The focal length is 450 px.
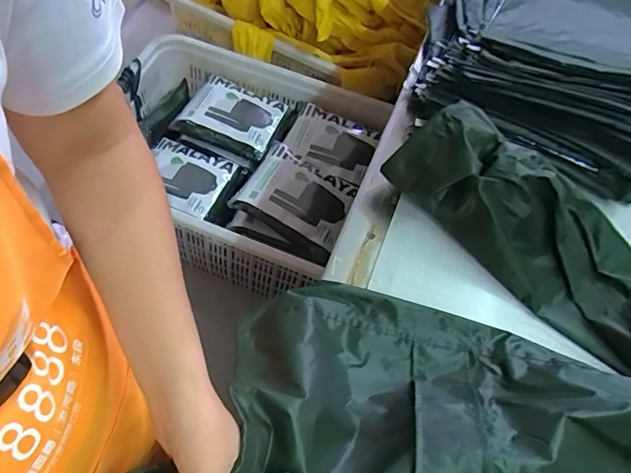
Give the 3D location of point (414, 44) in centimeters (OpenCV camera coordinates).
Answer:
(25.6, -51.6, 127.6)

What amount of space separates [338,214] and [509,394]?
0.685m

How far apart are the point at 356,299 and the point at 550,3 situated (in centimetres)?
64.3

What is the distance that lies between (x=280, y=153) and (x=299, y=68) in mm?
340

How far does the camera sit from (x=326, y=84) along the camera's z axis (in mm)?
1267

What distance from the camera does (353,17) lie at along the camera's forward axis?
1.284 metres

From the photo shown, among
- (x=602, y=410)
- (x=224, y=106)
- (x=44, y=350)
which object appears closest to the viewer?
(x=44, y=350)

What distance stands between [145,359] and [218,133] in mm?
956

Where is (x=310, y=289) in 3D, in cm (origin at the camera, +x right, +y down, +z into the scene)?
(-0.8, 5.8, 48.9)

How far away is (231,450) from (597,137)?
0.581 m

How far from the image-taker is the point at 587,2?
815 millimetres

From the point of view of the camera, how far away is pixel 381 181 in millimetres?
601

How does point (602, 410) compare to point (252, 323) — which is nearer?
point (602, 410)

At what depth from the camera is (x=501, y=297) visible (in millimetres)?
533

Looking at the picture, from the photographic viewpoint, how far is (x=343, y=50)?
1.341m

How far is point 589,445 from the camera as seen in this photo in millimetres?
392

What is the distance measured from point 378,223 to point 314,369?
0.237 meters

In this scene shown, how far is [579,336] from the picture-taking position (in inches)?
20.67

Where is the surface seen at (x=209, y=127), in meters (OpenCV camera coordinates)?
(-0.289, -0.292, 1.183)

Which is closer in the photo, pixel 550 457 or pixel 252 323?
pixel 550 457

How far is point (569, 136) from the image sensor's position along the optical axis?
0.625 meters

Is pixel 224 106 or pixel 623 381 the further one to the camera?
pixel 224 106

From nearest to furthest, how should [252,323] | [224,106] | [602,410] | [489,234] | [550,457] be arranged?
[550,457]
[602,410]
[252,323]
[489,234]
[224,106]
